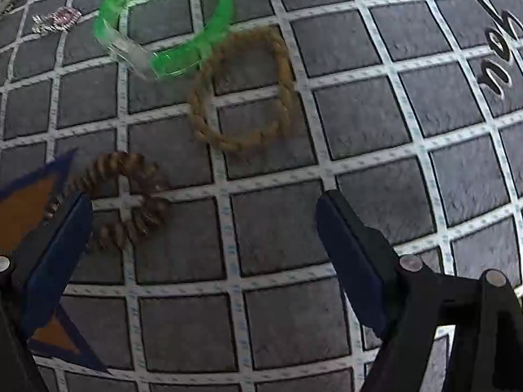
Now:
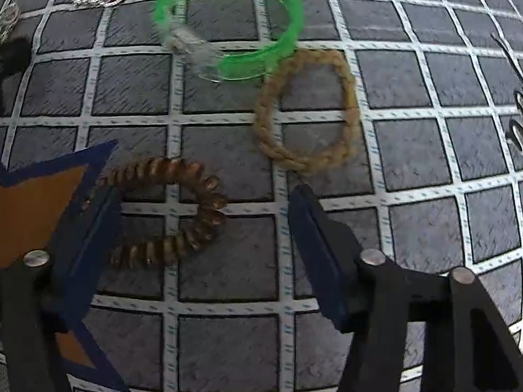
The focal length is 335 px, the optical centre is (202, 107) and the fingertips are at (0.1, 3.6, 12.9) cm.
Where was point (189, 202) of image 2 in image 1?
[137, 194]
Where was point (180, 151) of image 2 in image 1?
[127, 149]
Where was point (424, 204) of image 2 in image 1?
[378, 169]
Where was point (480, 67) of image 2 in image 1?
[440, 11]
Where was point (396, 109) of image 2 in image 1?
[339, 73]
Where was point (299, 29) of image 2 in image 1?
[229, 14]
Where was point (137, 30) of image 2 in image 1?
[88, 46]
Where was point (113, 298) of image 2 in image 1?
[83, 286]
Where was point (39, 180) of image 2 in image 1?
[21, 193]
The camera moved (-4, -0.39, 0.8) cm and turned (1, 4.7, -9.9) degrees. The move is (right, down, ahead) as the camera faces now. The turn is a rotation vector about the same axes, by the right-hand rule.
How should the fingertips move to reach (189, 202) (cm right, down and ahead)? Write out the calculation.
Match in image 1: (137, 194)
Lens distortion: small
Without the rotation = (137, 194) rotated by (-1, -4.7, 9.9) degrees = (93, 187)
Disparity in x = 93 − 189 = -96 px
Pixels from centre = 93 − 202 = -109 px
Depth = (focal length × move right − pixels from centre × move ahead) ÷ disparity = (335 × (-4) − (-109) × 0.8) ÷ (-96) = (-1340 − (-87.2)) ÷ (-96) = -1252.8 ÷ (-96) = 13.0 cm
Right of the camera = (x − centre x) × depth ÷ focal length = (189 − 202) × 13.0 ÷ 335 = -0.5 cm
Down from the camera = (y − centre y) × depth ÷ focal length = (202 − 107) × 13.0 ÷ 335 = 3.7 cm
From the fingertips = (right, down, depth) − fingertips = (-0.5, 3.7, 13.0) − (0.1, 3.6, 12.9) = (-0.6, 0.1, 0.1) cm
Between the fingers? yes
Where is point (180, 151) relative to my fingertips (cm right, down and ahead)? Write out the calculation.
Match in image 1: (127, 149)
Lens distortion: small
Without the rotation = (127, 149) rotated by (-1, -4.7, 9.9) degrees = (91, 140)
Disparity in x = 91 − 180 = -89 px
Pixels from centre = 91 − 202 = -111 px
Depth = (focal length × move right − pixels from centre × move ahead) ÷ disparity = (335 × (-4) − (-111) × 0.8) ÷ (-89) = (-1340 − (-88.8)) ÷ (-89) = -1251.2 ÷ (-89) = 14.1 cm
Right of the camera = (x − centre x) × depth ÷ focal length = (180 − 202) × 14.1 ÷ 335 = -0.9 cm
Down from the camera = (y − centre y) × depth ÷ focal length = (151 − 107) × 14.1 ÷ 335 = 1.9 cm
From the fingertips = (right, down, depth) − fingertips = (-0.9, 1.9, 14.1) − (0.1, 3.6, 12.9) = (-1.0, -1.7, 1.2) cm
Between the fingers? no
